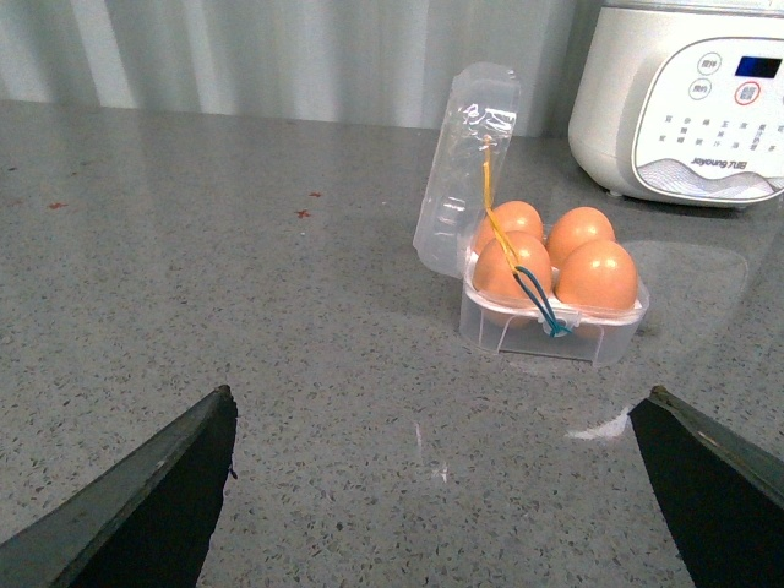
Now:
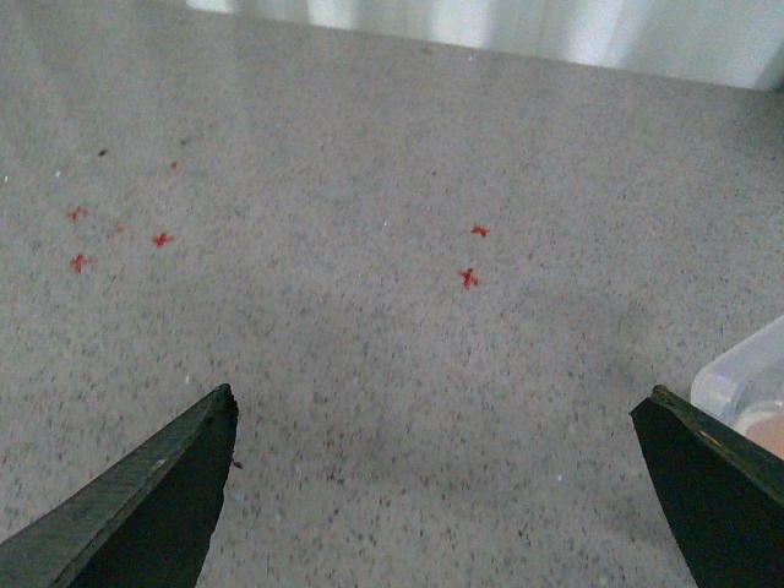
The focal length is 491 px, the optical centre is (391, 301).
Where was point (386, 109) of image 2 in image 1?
[254, 150]
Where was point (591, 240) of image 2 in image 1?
[397, 198]
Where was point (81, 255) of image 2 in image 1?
out of view
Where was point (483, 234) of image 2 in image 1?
[317, 198]
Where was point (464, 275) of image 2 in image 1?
[299, 215]
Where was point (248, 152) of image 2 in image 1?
[139, 170]
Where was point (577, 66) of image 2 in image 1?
[403, 128]
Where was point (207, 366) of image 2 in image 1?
[87, 261]
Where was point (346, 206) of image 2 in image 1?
[213, 190]
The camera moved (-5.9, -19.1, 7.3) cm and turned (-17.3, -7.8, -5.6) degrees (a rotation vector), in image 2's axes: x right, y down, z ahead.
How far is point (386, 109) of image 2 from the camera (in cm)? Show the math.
In image 1: (254, 150)
Lens distortion: small
Corrected for the turn = (254, 150) rotated by (17.3, 7.8, 5.6) degrees = (333, -39)
Parallax in y = -39 - 109 = -148 px
Pixels from centre = -39 - 301 = -340 px
Depth = (focal length · move down - pixels from centre · move ahead) / parallax = (491 · (-19.1) - (-340) · 7.3) / (-148) = (-9378.1 - (-2482)) / (-148) = -6896.1 / (-148) = 46.6 cm
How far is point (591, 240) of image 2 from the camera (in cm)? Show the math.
In image 1: (397, 198)
Lens distortion: small
Corrected for the turn = (397, 198) rotated by (17.3, 7.8, 5.6) degrees = (489, 29)
Parallax in y = 29 - 240 = -211 px
Pixels from centre = 29 - 301 = -272 px
Depth = (focal length · move down - pixels from centre · move ahead) / parallax = (491 · (-19.1) - (-272) · 7.3) / (-211) = (-9378.1 - (-1985.6)) / (-211) = -7392.5 / (-211) = 35.0 cm
